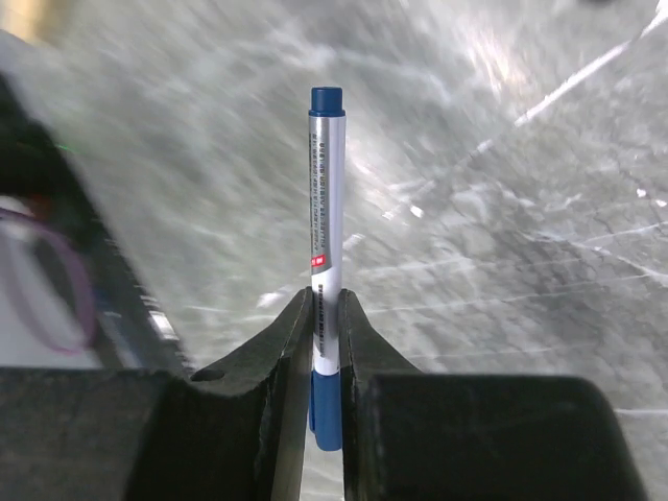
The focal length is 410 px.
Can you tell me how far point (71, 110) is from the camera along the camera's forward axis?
1.253 feet

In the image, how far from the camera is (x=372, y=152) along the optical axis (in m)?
0.271

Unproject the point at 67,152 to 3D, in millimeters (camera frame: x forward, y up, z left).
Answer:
(395, 93, 267)

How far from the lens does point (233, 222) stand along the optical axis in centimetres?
32.8

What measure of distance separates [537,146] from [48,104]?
43.6 cm

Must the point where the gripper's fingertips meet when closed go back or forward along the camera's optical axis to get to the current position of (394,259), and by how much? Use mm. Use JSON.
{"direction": "forward", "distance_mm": 129}

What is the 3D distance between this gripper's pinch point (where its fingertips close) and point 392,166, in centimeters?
14.3

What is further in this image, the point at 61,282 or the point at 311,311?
the point at 61,282

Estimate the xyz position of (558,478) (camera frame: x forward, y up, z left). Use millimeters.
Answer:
(29, -17, -16)

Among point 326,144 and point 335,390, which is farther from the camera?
point 335,390

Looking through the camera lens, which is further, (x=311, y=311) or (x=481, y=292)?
(x=481, y=292)

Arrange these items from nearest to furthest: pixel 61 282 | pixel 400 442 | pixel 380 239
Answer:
pixel 400 442
pixel 380 239
pixel 61 282

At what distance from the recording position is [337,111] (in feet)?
0.379

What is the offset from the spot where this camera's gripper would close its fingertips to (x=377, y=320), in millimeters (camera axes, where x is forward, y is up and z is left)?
(143, -33, -31)

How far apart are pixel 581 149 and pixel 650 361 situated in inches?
4.93

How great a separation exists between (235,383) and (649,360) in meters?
0.252

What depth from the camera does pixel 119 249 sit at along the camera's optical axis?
1.278 ft

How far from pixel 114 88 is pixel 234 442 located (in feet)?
1.275

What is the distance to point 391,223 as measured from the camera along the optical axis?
0.901ft

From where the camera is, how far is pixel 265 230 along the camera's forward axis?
31.7cm

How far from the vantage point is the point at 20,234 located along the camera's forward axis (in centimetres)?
44.3

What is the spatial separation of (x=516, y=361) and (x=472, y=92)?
16.8 centimetres

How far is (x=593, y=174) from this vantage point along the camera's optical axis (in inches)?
8.75

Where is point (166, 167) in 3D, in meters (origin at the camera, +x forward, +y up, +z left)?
(0.346, 0.069, 0.149)

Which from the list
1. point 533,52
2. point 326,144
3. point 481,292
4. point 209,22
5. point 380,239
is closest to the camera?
point 326,144

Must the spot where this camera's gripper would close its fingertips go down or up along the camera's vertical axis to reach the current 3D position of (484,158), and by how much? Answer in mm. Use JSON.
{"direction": "up", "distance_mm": 72}

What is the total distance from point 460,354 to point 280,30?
0.252m
